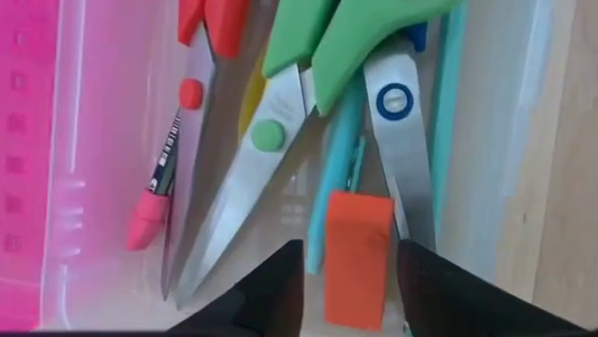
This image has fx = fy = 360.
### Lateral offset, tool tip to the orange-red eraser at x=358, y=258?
Right 0.2 cm.

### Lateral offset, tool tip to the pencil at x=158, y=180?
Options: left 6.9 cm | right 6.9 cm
left 6.9 cm

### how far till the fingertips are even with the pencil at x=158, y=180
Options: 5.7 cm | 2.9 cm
2.9 cm

